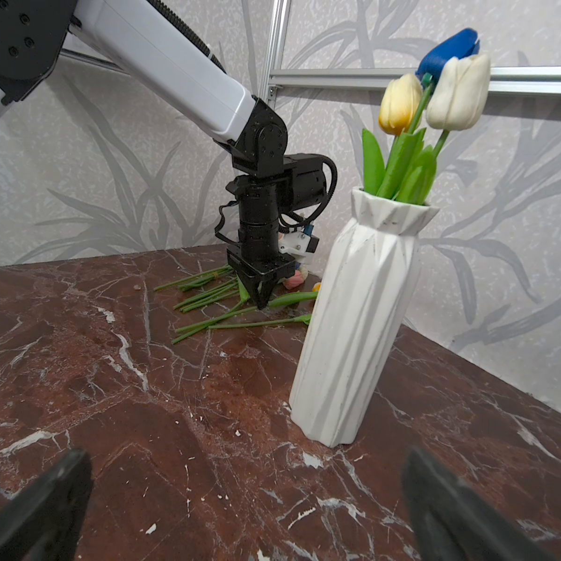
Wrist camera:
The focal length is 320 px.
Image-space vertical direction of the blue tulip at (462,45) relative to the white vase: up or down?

Up.

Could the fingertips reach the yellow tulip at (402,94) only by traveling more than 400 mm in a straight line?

No.

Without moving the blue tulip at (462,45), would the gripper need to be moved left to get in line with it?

No.

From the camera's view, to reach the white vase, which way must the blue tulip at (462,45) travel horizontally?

Left.

